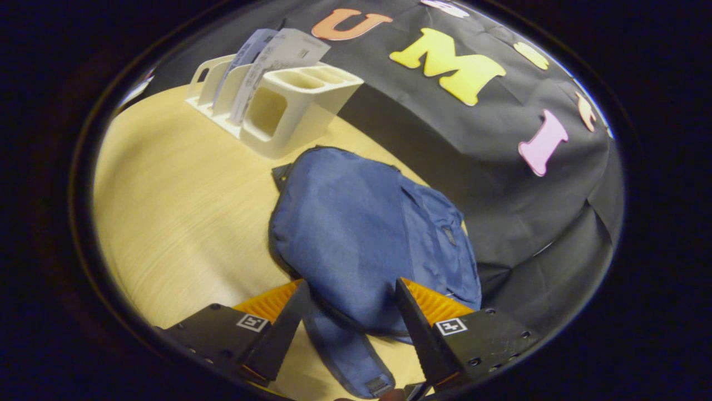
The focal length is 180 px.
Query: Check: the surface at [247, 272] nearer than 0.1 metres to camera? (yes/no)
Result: No.
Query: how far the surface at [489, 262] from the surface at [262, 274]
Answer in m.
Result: Roughly 1.008 metres.
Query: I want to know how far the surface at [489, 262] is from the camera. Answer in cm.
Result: 73.8 centimetres.
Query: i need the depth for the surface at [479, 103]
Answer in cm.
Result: That's 40.8 centimetres.
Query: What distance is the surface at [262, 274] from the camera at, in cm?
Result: That's 18.2 centimetres.
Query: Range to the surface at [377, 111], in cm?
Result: The depth is 58.8 centimetres.
